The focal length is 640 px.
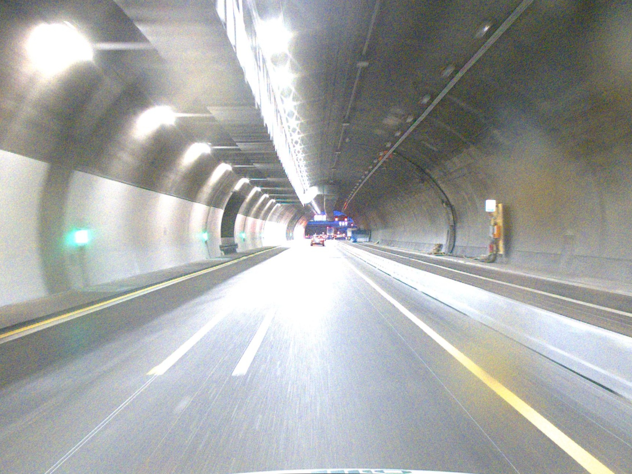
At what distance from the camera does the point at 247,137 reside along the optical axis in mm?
24955

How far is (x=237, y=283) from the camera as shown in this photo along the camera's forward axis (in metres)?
20.1

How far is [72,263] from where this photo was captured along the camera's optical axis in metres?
16.8

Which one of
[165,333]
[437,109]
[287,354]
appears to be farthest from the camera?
[437,109]

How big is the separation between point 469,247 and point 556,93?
72.5ft

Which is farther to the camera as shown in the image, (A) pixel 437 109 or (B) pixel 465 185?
(B) pixel 465 185

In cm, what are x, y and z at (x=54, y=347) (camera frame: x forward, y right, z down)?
(864, -351, 141)

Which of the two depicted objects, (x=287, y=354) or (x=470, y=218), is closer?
(x=287, y=354)

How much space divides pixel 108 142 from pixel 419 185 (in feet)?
124

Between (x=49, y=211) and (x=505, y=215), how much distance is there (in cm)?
2520

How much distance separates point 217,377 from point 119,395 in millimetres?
1119

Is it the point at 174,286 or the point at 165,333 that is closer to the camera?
the point at 165,333

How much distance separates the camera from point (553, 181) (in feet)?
87.2

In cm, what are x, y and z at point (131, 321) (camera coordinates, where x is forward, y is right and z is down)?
(1117, -321, 140)

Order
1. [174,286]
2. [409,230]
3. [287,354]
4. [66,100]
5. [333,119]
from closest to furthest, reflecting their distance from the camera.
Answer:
[287,354], [66,100], [174,286], [333,119], [409,230]

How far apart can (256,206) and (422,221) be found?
16.1 metres

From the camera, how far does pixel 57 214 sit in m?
16.0

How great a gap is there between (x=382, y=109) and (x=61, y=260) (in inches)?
868

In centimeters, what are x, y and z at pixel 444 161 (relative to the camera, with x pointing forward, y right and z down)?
(3971, 804, -449)

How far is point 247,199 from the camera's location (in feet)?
172

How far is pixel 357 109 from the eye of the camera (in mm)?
35162

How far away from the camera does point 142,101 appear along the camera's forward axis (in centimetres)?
1800

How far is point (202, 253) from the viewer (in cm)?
3564
